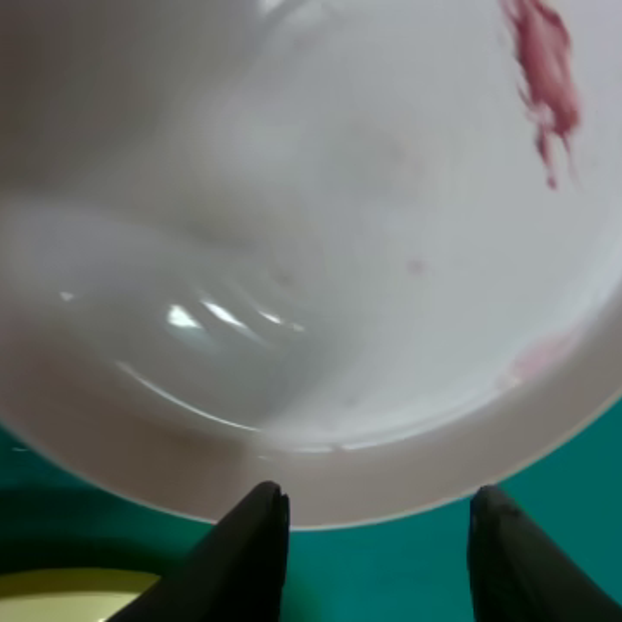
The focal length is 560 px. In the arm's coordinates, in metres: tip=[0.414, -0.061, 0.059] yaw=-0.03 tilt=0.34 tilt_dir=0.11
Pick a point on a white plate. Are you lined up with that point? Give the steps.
White plate: pixel (344, 260)
Spot straight below the gripper: (302, 358)
Gap right in the picture: about 0.012 m
Gap up in the picture: about 0.025 m
Picture right, in the arm's axes = (cos(yaw), sin(yaw)) = (cos(-0.03), sin(-0.03)) = (1.000, -0.030)
Picture up, in the arm's axes = (-sin(yaw), cos(yaw)) = (0.030, 1.000)
Move = gap right * picture right + gap up * picture up = 0.012 * (1.000, -0.030) + 0.025 * (0.030, 1.000) = (0.013, 0.025) m
Target = tip + move = (0.414, -0.061) + (0.013, 0.025) = (0.427, -0.036) m
Length of the move = sqrt(0.013^2 + 0.025^2) = 0.028 m
Lined up (within 0.02 m)? 0.028 >= 0.02, so no
